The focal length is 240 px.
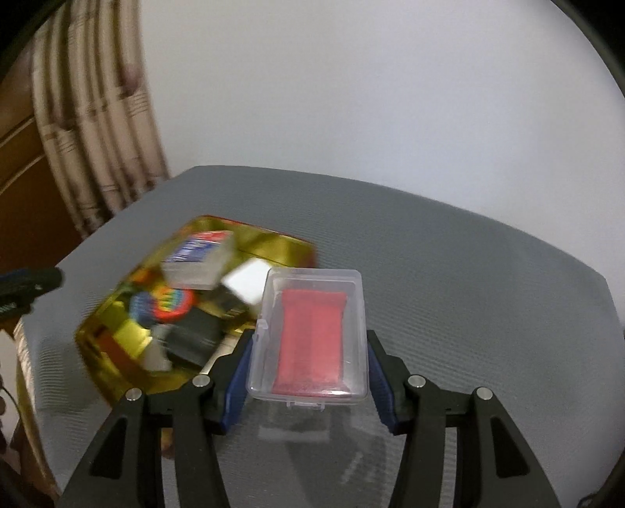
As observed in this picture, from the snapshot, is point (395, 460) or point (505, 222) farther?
point (505, 222)

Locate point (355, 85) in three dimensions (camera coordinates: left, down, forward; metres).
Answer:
(-0.085, -0.317, 0.323)

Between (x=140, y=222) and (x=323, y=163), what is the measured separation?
0.395 m

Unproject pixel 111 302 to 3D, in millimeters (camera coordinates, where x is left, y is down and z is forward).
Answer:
(218, 38, 202)

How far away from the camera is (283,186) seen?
0.428 metres

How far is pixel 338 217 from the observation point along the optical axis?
13.57 inches

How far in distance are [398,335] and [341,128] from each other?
368 mm

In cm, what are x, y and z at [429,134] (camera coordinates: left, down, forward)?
(-20.9, -22.7, 32.5)

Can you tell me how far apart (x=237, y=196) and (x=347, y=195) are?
7.92 inches

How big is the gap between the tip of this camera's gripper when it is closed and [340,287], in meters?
0.033

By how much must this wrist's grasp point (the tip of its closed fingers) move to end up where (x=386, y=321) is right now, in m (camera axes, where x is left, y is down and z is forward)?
(-0.076, 0.015, 0.090)

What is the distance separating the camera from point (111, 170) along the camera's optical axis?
0.572 metres

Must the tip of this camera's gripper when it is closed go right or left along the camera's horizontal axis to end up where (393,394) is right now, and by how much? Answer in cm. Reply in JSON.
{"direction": "right", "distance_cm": 2.8}

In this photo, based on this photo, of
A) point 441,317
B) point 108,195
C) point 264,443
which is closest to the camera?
point 264,443

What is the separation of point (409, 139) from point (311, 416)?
0.424 metres

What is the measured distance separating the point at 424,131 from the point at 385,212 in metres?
0.167

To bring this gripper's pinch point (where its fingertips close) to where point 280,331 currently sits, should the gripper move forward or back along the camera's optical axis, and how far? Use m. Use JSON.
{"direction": "back", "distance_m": 0.024}

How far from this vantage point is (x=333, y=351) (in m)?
0.098

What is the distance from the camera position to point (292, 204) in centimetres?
37.8

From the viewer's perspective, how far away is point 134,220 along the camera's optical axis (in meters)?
0.413

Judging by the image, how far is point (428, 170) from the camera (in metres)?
0.367

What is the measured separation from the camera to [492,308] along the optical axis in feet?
0.692

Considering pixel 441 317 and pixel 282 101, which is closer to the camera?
pixel 441 317

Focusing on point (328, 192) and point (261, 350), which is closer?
point (261, 350)

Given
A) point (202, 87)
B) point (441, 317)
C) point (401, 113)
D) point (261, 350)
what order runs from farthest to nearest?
point (202, 87) > point (401, 113) > point (441, 317) > point (261, 350)

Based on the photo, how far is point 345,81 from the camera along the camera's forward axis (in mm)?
326

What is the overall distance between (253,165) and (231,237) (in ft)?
1.105
